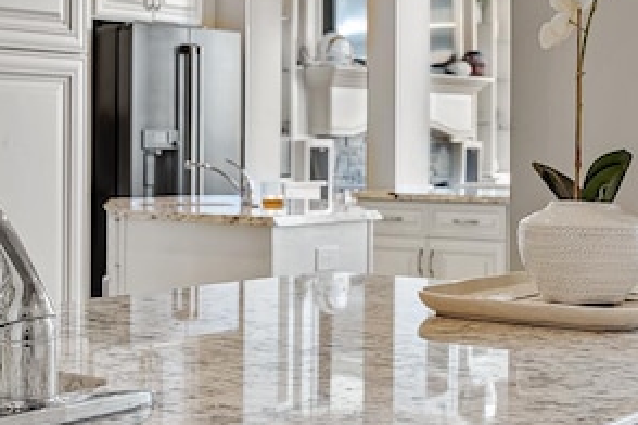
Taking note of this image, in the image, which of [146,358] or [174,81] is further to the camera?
[174,81]

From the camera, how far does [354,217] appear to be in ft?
15.0

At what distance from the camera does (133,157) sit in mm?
5745

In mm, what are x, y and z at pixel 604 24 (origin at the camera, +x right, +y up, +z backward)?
(450, 299, -2096)

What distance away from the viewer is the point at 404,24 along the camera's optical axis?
6238mm

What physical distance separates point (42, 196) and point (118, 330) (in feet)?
5.91

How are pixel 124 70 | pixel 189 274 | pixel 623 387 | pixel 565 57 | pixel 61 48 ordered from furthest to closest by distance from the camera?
pixel 124 70 → pixel 189 274 → pixel 61 48 → pixel 565 57 → pixel 623 387

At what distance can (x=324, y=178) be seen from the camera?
714cm

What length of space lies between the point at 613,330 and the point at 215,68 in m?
4.75

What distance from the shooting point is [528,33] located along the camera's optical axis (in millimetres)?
2186

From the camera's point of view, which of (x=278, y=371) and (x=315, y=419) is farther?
(x=278, y=371)

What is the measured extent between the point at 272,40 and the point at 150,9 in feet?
2.50

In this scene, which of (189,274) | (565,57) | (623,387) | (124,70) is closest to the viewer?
(623,387)

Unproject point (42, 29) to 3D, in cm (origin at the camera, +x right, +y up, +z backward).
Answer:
(-70, 46, -318)

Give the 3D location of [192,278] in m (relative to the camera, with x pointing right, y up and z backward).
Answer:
(-0.44, -0.23, -4.41)

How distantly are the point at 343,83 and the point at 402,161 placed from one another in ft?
3.54

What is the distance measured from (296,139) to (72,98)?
149 inches

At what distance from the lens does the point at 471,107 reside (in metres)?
7.88

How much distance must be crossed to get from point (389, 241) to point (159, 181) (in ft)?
3.57

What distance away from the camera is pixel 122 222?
4.60 m

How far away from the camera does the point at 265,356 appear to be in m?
1.33

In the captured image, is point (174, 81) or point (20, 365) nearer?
point (20, 365)

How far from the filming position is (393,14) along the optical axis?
622cm
